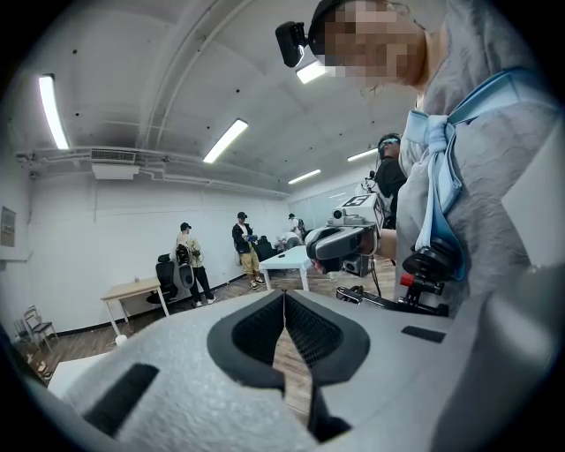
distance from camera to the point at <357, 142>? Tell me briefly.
About 12.6 feet.
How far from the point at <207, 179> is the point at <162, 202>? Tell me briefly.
Looks like 3.9 feet.
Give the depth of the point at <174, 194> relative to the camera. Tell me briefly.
Depth: 9.0 feet.
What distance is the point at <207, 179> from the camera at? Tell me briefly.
Estimated at 9.5 feet.
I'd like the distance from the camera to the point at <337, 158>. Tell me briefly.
Somewhere near 15.6 feet.
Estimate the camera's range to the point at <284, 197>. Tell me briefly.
The depth is 21.3 feet.
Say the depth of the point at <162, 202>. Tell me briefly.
Roughly 8.2 feet.
